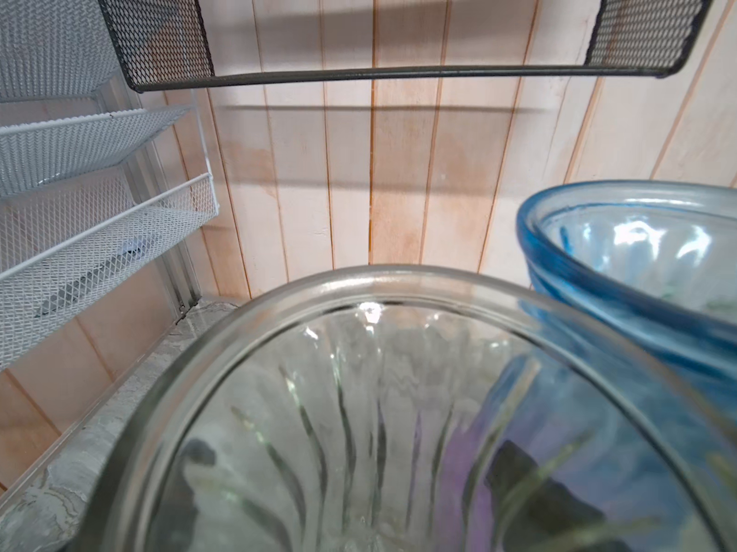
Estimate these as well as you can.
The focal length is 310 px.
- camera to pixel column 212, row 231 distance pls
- 16.9 in
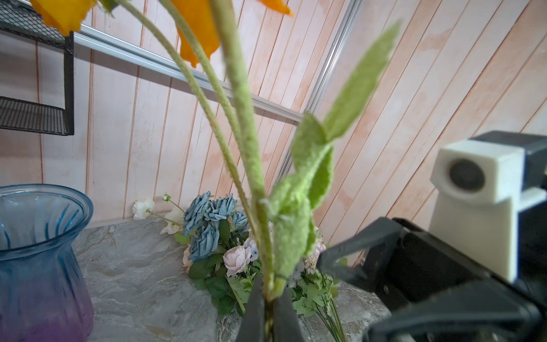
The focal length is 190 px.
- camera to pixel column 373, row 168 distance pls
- 28.1 in
